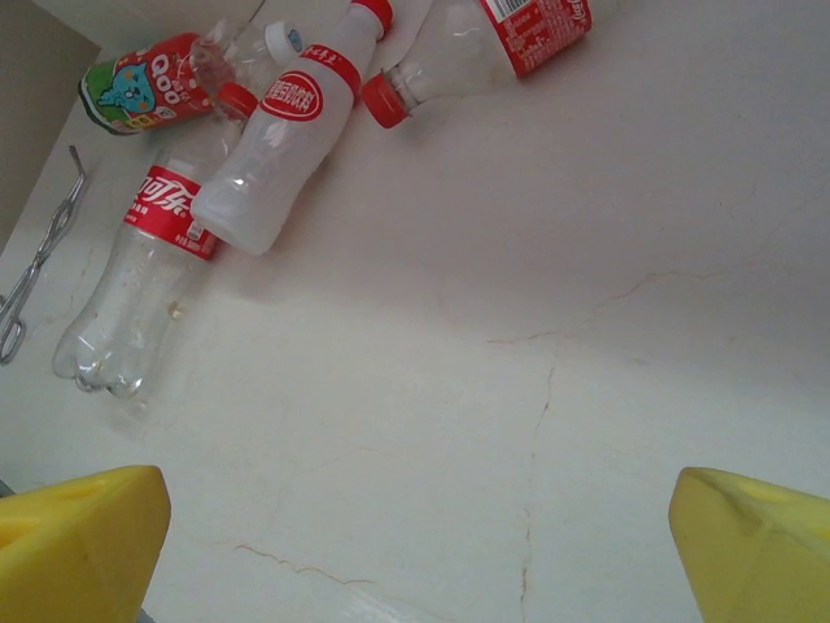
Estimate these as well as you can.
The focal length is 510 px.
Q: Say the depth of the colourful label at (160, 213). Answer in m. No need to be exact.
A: 0.35 metres
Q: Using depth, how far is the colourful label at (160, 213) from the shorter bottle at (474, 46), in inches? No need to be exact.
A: 9 inches
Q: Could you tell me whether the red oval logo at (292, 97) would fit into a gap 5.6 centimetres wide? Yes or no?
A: yes
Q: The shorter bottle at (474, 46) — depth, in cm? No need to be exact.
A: 28 centimetres
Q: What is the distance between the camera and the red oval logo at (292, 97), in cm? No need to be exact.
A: 32 centimetres
